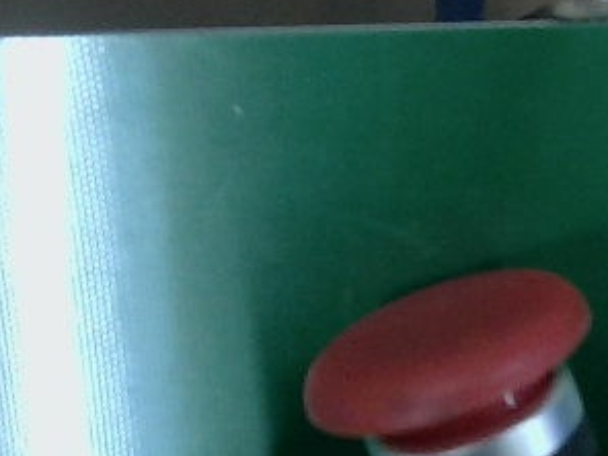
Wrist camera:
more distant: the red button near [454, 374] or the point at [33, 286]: point at [33, 286]
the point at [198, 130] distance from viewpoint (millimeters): 145
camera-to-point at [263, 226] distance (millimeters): 146
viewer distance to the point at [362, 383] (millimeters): 128
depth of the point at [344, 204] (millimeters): 144
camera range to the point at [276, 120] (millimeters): 143
